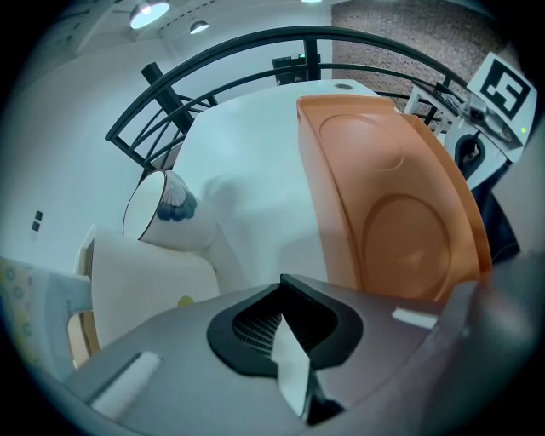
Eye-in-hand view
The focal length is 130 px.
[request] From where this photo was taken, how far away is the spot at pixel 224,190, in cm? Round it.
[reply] 21 cm
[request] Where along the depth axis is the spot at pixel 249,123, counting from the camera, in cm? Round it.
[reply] 26 cm
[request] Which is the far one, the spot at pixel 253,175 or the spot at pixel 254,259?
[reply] the spot at pixel 253,175
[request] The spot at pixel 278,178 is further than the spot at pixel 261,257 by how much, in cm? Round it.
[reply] 3 cm
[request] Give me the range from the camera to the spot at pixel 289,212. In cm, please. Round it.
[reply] 17 cm
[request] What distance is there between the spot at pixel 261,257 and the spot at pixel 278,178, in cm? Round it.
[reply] 12 cm
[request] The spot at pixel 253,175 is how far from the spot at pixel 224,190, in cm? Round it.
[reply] 5 cm
